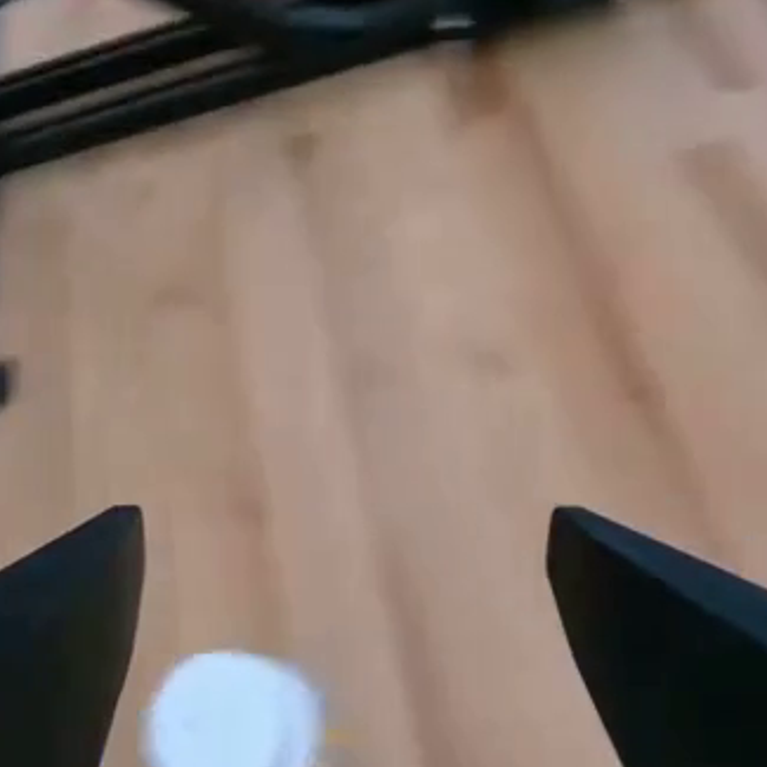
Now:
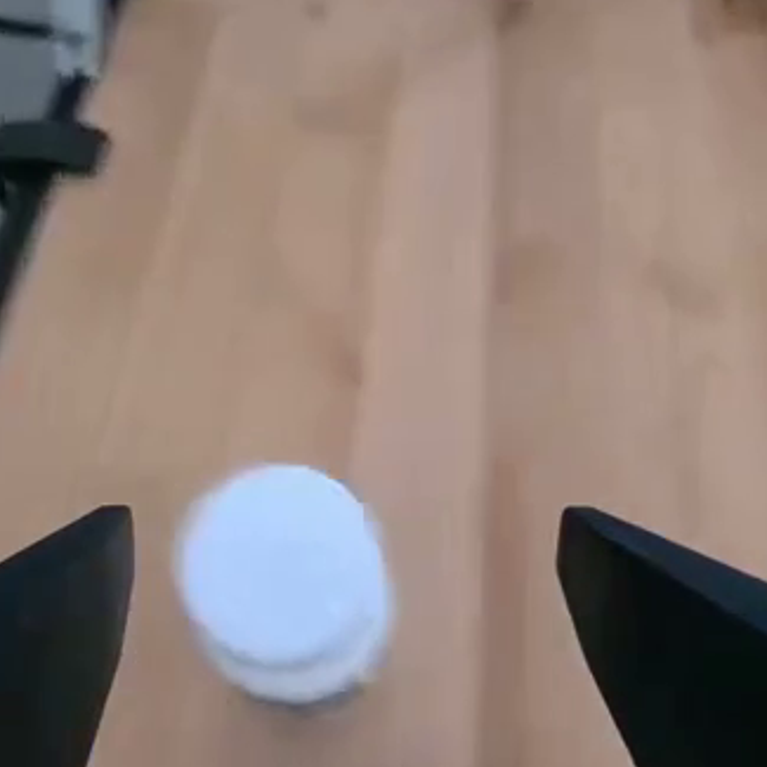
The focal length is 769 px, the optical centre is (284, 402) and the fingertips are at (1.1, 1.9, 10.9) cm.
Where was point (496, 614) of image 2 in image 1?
[414, 682]
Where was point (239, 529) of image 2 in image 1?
[192, 709]
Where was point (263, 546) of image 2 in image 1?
[210, 722]
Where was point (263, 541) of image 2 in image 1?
[209, 719]
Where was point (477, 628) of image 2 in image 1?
[402, 699]
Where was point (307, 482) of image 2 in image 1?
[231, 666]
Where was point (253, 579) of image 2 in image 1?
[210, 748]
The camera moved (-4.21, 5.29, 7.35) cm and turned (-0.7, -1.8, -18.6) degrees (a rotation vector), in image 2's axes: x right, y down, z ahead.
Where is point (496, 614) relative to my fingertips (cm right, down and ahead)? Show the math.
Match in image 1: (414, 682)
Lens distortion: small
Without the rotation = (414, 682) rotated by (0.7, 1.8, 18.6) degrees = (343, 703)
Shift in x = 343 - 496 = -153 px
Pixels from centre = 343 - 284 = 59 px
Depth = (focal length × move right - pixels from centre × move ahead) / shift = (769 × (-4.21) - 59 × 7.35) / (-153) = (-3237.49 - 433.65) / (-153) = -3671.14 / (-153) = 24.0 cm
Right of the camera = (x - centre x) × depth / focal length = (496 - 284) × 24.0 / 769 = 6.6 cm
Down from the camera = (y - centre y) × depth / focal length = (614 - 402) × 24.0 / 769 = 6.6 cm
Offset = (right, down, depth) - fingertips = (6.6, 6.6, 24.0) - (1.1, 1.9, 10.9) = (5.5, 4.7, 13.1) cm
If I closed now, would that point be between the fingertips? no
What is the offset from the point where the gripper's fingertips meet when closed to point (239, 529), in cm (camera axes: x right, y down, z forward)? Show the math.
Match in image 1: (192, 709)
Lens distortion: small
Without the rotation = (192, 709) rotated by (0.7, 1.8, 18.6) degrees = (126, 656)
Shift in y = 656 - 529 = 127 px
Pixels from centre = 656 - 402 = 254 px
Depth = (focal length × move down - pixels from centre × move ahead) / shift = (769 × 5.29 - 254 × 7.35) / 127 = (4068.01 - 1866.9) / 127 = 2201.11 / 127 = 17.3 cm
Right of the camera = (x - centre x) × depth / focal length = (239 - 284) × 17.3 / 769 = -1.0 cm
Down from the camera = (y - centre y) × depth / focal length = (529 - 402) × 17.3 / 769 = 2.9 cm
Offset = (right, down, depth) - fingertips = (-1.0, 2.9, 17.3) - (1.1, 1.9, 10.9) = (-2.1, 1.0, 6.4) cm
If I closed now, would that point be between the fingertips? no
